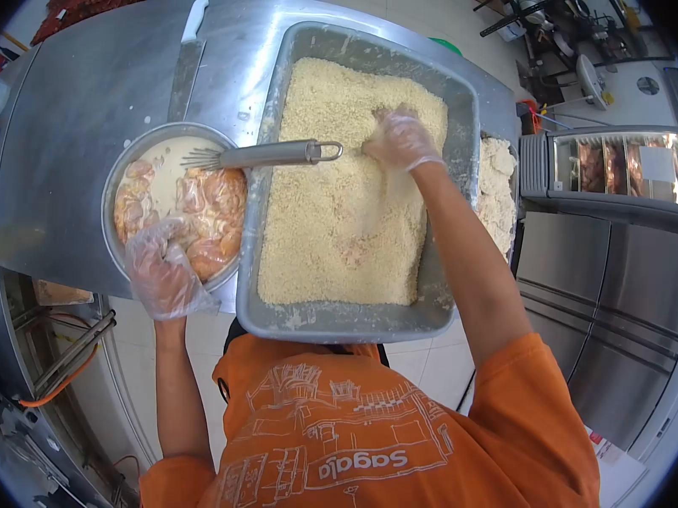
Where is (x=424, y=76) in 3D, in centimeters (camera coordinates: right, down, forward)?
(15.0, -30.5, 35.2)

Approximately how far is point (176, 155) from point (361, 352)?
451 mm

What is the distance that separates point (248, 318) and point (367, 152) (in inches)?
12.59

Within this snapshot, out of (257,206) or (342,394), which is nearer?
(342,394)

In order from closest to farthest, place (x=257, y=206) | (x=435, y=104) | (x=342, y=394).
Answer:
(x=342, y=394) → (x=257, y=206) → (x=435, y=104)

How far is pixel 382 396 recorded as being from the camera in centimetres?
25.7

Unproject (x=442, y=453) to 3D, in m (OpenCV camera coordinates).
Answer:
(0.087, 0.164, 0.154)

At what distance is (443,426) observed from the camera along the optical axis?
181 millimetres

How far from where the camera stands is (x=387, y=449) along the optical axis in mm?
167

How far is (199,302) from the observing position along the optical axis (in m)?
0.274

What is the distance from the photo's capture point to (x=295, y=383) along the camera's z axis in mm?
278

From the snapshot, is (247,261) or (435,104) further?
(435,104)

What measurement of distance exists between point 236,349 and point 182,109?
0.478 meters

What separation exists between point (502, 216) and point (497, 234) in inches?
1.79

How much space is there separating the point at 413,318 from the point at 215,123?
1.594ft

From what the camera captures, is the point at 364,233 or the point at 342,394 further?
the point at 364,233

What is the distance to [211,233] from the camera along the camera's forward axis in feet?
1.024

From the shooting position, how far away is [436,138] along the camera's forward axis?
1.380 ft

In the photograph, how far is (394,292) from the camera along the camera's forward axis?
470 mm

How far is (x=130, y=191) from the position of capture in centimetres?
26.6

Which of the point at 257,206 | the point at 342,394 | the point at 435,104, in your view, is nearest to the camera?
the point at 342,394

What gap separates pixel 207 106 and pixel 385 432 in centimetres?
54.2

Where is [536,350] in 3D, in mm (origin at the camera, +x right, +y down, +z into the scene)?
(168, 81, 162)
